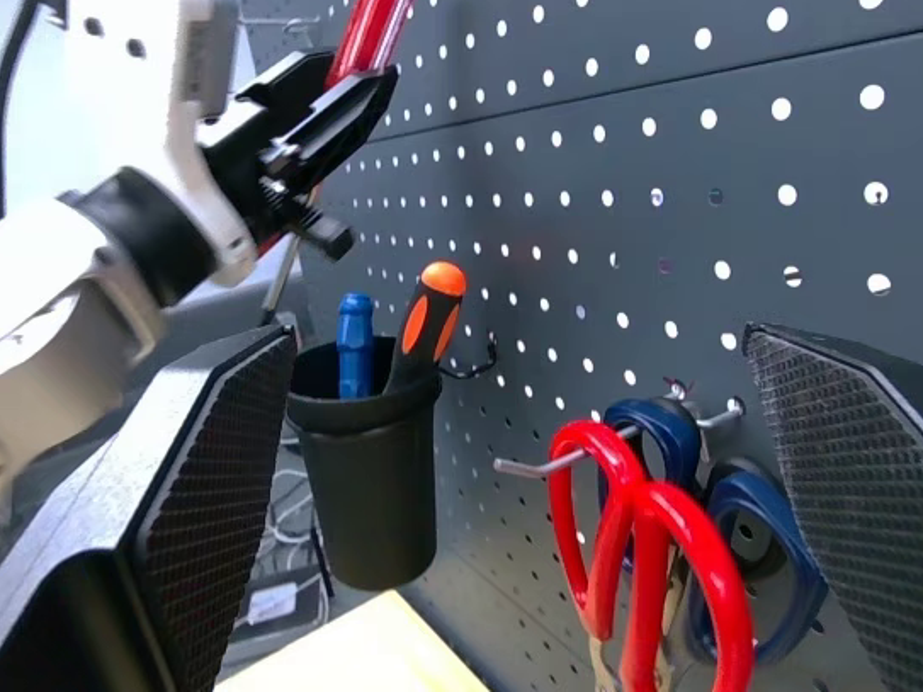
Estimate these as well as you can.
> Set the gripper width for the red-handled screwdriver located at column 430, row 318: how wide is it? No need to be exact.
2 cm
> distance from camera to the red-handled screwdriver located at column 430, row 318? No need to be exact.
30 cm
> The red-handled screwdriver located at column 430, row 318 — real length? No need to be exact.
6 cm
